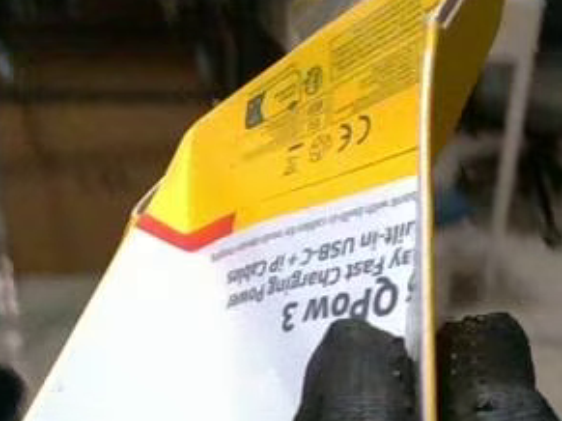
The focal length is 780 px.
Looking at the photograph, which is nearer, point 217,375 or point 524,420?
point 524,420

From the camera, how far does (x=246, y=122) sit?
17.0 centimetres

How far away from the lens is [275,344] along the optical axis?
0.419ft

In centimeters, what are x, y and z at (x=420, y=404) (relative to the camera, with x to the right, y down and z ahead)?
(1.3, 1.8, 7.2)

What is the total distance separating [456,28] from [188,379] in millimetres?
74

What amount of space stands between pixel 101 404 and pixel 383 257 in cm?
5.8

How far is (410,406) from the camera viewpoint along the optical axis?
7.1cm

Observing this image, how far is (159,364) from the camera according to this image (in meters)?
0.142

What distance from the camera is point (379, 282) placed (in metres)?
0.114

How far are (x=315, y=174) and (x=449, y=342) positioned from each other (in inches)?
2.45

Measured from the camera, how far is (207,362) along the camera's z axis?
13.8 centimetres

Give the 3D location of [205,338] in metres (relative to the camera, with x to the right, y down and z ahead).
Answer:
(-0.013, 0.023, 0.142)

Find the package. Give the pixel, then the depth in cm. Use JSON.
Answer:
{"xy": [221, 418], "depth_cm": 12.9}

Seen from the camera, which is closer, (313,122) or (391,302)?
(391,302)

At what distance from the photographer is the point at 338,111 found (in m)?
0.144

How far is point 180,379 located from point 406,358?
6.5cm

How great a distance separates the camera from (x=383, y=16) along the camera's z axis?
14.3 cm

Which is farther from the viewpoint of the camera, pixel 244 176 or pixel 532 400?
pixel 244 176
